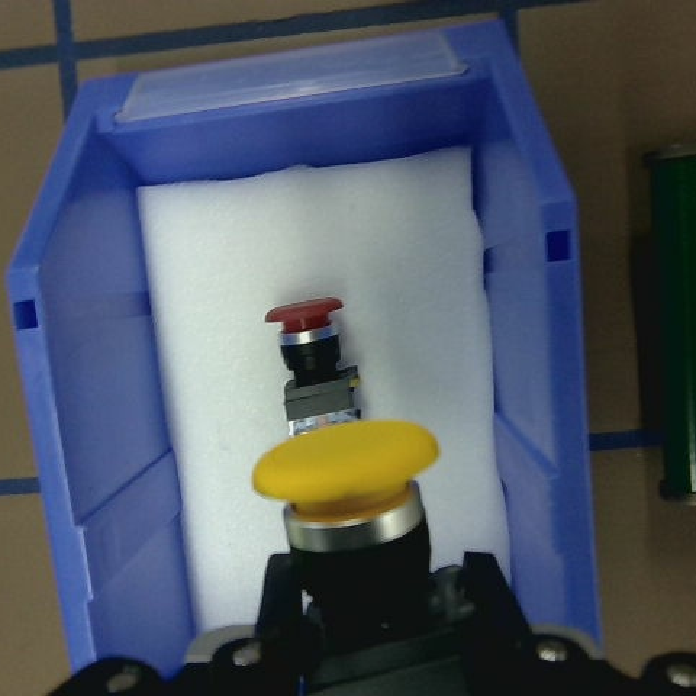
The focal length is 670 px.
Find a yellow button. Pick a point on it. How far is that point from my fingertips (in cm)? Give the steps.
Where the fingertips would meet: at (390, 591), depth ~ 16.0 cm
Yellow button: at (361, 463), depth ~ 13.7 cm
Ahead = object depth - fingertip depth = 13.7 - 16.0 = -2.3 cm
Right of the fingertips ~ -0.8 cm
Down from the fingertips ~ -3.4 cm
Distance = sqrt(ahead**2 + right**2 + down**2) = sqrt((-2.3)**2 + (-0.8)**2 + (-3.4)**2) = 4.2 cm
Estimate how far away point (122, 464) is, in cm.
30.4
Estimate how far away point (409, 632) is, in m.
0.124
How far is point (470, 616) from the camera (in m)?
0.123
